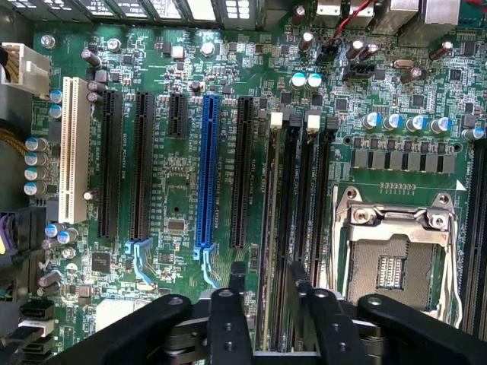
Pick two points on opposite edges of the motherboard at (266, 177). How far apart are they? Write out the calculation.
Physical size ≈ 26.5 cm
Opposite edges: (42, 179), (471, 176)
Size in the image = √((471 - 42)² + (179 - 176)²) = 429 px
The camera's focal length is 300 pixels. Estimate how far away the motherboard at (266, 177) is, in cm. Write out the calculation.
Depth = focal length · physical size / size in the image = 300 · 26.5 / 429 = 18.5 cm
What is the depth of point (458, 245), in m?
0.181
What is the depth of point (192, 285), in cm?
18.8
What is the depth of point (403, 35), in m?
0.169
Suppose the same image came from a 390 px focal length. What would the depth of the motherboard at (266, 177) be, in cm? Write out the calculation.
Depth = focal length · physical size / size in the image = 390 · 26.5 / 429 = 24.1 cm
